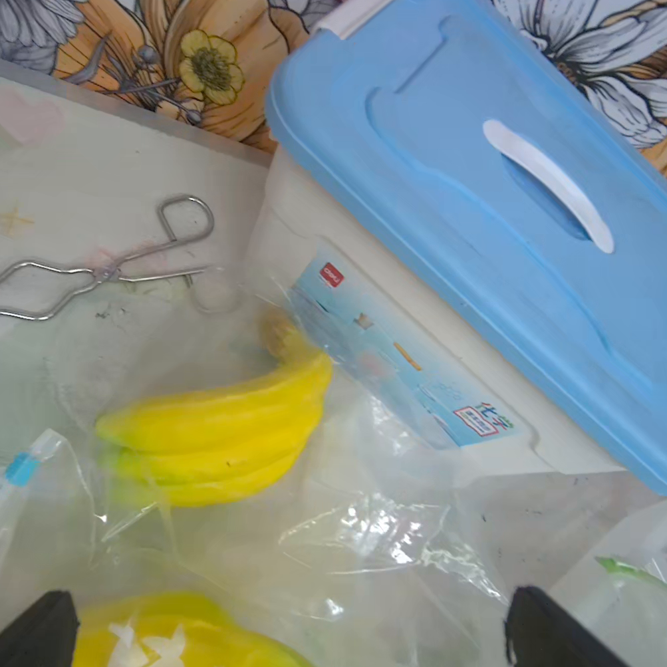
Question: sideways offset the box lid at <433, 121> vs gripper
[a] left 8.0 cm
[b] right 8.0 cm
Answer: [b] right 8.0 cm

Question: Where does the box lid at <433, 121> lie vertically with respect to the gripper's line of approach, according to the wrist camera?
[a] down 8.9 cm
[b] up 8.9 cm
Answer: [b] up 8.9 cm

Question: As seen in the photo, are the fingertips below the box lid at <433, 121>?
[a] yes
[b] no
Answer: [a] yes

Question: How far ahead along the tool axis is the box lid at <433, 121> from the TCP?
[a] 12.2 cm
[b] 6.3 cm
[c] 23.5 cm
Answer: [c] 23.5 cm

